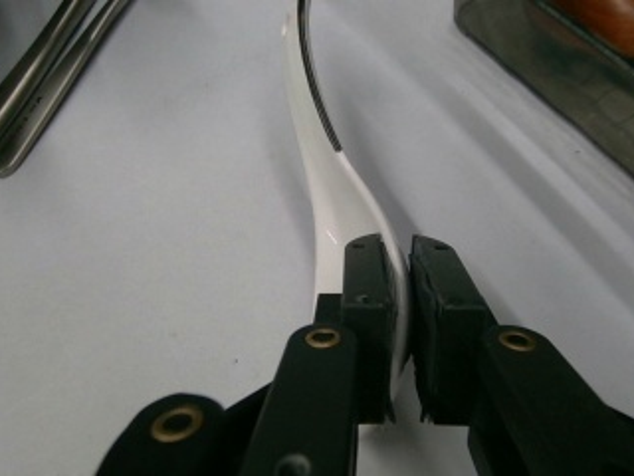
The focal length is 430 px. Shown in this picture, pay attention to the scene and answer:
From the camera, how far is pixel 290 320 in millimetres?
127

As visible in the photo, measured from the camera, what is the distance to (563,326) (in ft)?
0.36

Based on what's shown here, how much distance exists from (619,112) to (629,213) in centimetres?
3.0

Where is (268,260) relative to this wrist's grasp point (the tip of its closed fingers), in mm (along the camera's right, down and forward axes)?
(-33, 1, 27)

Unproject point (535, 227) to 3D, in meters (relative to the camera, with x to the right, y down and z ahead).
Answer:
(0.066, -0.003, 0.124)

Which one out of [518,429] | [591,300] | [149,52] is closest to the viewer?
[518,429]

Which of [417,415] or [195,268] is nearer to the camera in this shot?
[417,415]

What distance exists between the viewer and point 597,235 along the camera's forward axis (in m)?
0.12

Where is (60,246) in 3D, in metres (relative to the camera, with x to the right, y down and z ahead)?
(-0.089, 0.003, 0.158)

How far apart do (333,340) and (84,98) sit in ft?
0.60

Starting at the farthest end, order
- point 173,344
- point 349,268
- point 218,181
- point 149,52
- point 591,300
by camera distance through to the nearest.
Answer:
point 149,52 > point 218,181 > point 173,344 > point 591,300 > point 349,268

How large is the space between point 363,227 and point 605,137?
0.283 ft

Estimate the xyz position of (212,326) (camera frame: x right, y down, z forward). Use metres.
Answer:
(-0.031, 0.026, 0.132)

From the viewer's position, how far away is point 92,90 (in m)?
0.20

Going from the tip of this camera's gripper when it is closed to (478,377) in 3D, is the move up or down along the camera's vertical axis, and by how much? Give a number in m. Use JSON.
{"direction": "down", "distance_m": 0.016}

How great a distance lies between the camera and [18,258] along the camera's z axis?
0.16 metres

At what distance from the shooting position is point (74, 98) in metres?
0.20

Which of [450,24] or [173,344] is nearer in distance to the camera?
[173,344]

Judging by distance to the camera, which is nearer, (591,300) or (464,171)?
(591,300)

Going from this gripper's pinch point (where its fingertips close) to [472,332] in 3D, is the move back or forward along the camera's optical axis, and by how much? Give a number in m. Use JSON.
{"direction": "back", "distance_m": 0.043}

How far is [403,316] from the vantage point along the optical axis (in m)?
0.09

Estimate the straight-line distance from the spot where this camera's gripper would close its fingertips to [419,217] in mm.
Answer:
30

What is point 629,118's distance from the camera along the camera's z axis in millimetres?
113

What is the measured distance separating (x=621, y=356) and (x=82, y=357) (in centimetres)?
15.2

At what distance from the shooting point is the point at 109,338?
0.449ft

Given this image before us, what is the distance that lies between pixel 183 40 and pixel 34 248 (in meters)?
0.11

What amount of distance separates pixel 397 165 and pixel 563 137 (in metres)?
0.06
